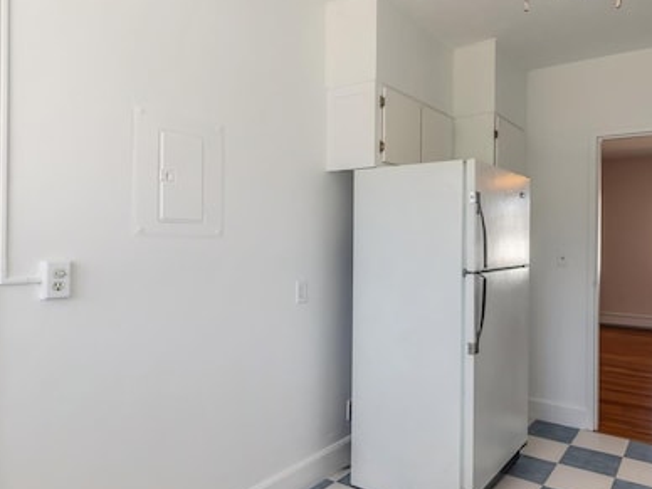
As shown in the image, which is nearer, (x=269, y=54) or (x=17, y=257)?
(x=17, y=257)

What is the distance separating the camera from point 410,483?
90.7 inches

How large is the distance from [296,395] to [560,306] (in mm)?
2020

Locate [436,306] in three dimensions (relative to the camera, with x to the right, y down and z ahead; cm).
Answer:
(54, 30, 224)

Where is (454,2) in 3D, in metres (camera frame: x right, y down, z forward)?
(0.71, -1.33, 2.53)

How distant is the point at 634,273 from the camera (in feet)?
21.6

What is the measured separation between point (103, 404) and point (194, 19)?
1.53m

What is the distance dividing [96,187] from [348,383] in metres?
1.73

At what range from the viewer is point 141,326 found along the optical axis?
1909 millimetres

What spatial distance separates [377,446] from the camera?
2.44 m

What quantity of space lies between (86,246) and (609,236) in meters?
7.23

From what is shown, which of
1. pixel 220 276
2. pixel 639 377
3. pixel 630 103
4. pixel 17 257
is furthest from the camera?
pixel 639 377

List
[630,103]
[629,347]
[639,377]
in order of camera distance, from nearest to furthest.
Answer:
1. [630,103]
2. [639,377]
3. [629,347]

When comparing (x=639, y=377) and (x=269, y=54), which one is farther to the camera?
(x=639, y=377)

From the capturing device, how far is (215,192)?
2116mm

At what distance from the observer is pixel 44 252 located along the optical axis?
5.48 feet

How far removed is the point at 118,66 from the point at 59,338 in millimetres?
965

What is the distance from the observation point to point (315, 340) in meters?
2.59

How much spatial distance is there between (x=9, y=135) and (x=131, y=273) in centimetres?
58

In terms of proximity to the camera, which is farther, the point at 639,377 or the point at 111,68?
the point at 639,377

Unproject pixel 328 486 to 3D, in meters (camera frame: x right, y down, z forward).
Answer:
(0.03, 1.28, 2.56)

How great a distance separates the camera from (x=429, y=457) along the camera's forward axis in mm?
2242

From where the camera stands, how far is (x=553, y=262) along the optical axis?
331cm
